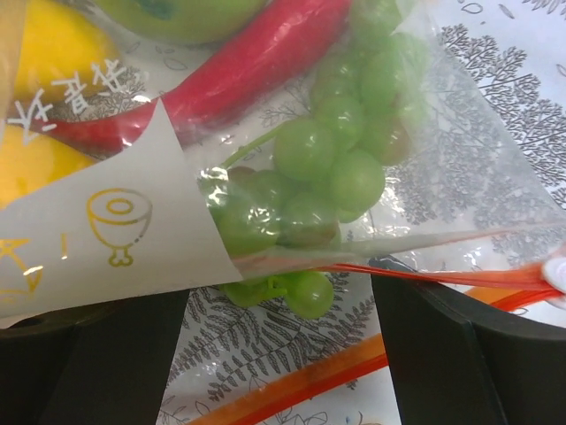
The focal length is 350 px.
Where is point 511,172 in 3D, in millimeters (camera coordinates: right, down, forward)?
(103, -20, 155)

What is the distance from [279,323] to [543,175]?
0.14 m

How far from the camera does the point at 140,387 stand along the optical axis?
0.10 metres

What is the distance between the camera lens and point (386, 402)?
157 mm

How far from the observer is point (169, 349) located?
0.12m

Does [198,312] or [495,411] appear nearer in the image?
[495,411]

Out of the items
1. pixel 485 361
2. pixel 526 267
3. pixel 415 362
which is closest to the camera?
pixel 485 361

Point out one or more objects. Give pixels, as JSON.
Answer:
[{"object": "red chili", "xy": [256, 53]}, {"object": "orange zip strip", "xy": [460, 276]}]

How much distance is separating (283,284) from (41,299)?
8.4 cm

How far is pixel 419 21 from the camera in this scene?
0.15 m

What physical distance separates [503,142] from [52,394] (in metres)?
0.18

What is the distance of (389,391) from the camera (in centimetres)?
15.7

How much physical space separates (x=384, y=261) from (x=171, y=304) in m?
0.08

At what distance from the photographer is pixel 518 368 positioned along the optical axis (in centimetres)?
5.6

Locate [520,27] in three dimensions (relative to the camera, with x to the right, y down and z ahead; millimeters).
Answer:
(106, -84, 154)

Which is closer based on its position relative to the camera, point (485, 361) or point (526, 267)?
point (485, 361)

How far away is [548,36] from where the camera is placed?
0.504 ft

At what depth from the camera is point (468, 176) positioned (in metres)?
0.15
